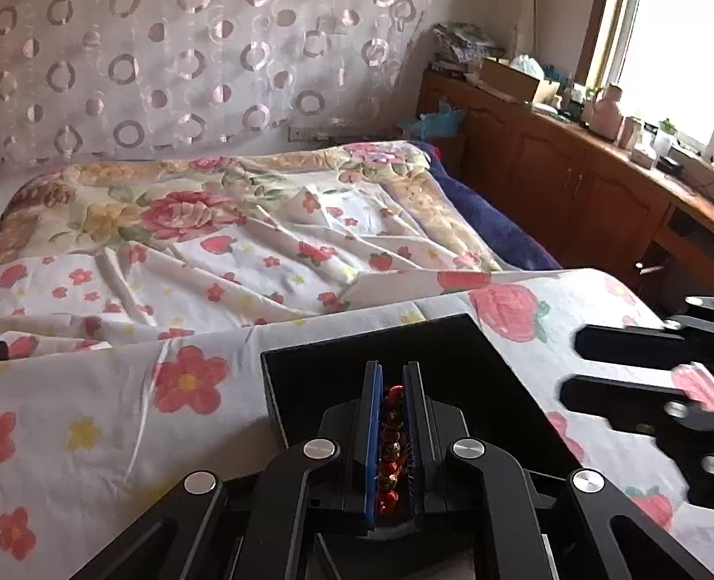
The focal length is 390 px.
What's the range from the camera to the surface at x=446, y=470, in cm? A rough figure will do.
8 centimeters
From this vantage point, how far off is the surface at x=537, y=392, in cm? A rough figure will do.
26 centimeters
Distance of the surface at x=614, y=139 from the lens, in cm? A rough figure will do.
127 centimeters
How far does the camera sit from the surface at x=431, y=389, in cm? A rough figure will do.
24 centimeters
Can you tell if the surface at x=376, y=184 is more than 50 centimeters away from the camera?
Yes
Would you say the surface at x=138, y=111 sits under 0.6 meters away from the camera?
No
